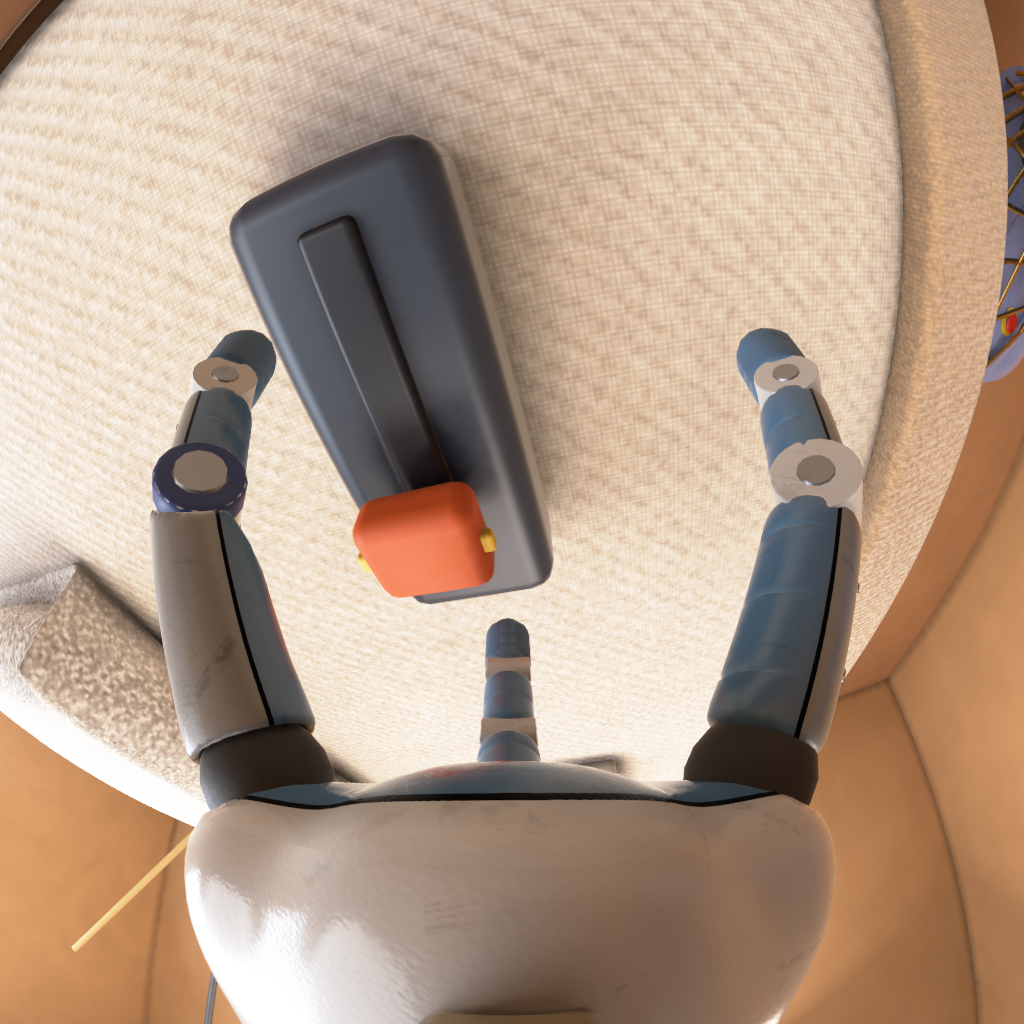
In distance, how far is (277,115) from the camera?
0.464 feet

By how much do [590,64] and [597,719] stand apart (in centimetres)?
62.9

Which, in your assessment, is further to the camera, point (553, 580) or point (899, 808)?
point (899, 808)

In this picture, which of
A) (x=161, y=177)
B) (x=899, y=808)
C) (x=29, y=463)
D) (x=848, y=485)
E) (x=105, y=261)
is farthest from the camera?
(x=899, y=808)

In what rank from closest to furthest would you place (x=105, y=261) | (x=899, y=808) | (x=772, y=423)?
(x=772, y=423), (x=105, y=261), (x=899, y=808)

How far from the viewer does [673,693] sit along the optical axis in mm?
502

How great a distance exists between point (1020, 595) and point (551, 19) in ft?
6.18

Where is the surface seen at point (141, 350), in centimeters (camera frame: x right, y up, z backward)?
(-24.3, 10.6, -21.5)

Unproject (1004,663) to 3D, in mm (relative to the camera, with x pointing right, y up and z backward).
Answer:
(1755, -540, -860)

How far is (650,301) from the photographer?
0.22 metres

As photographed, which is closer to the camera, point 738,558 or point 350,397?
point 350,397

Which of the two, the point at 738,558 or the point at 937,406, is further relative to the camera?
the point at 738,558

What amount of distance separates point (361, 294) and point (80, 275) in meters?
0.24

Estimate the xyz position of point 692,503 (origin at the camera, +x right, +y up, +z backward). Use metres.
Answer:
(0.129, 0.006, -0.307)

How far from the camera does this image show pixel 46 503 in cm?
29.2

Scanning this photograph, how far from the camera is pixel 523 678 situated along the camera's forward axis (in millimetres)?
156

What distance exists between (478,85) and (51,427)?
40.9cm

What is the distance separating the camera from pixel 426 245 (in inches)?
5.46

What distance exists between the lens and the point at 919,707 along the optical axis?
1372 mm

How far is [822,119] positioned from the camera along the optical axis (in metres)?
0.14

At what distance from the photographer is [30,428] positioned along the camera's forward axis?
23.7cm

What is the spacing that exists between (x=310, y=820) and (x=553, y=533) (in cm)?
29.5

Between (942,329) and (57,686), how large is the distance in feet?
2.60
